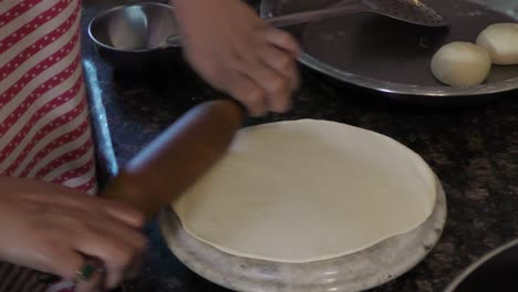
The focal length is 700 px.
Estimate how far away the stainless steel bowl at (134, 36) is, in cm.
93.5
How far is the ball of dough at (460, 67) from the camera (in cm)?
86.6
